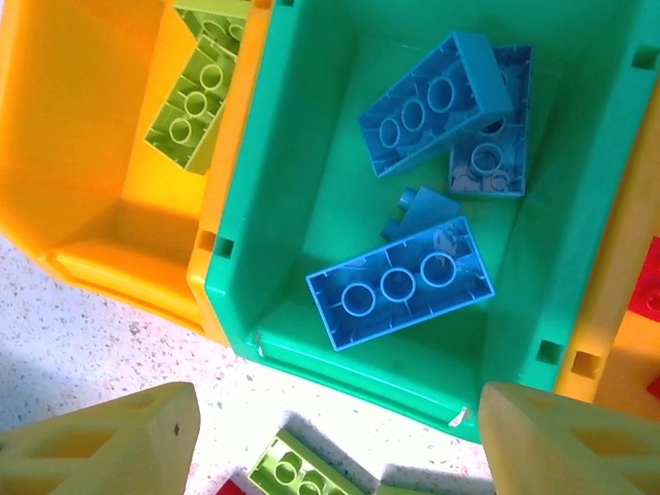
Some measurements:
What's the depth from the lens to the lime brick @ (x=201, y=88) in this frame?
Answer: 212 millimeters
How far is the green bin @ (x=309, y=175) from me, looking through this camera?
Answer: 192 millimeters
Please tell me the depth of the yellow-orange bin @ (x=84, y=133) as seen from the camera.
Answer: 209 millimeters
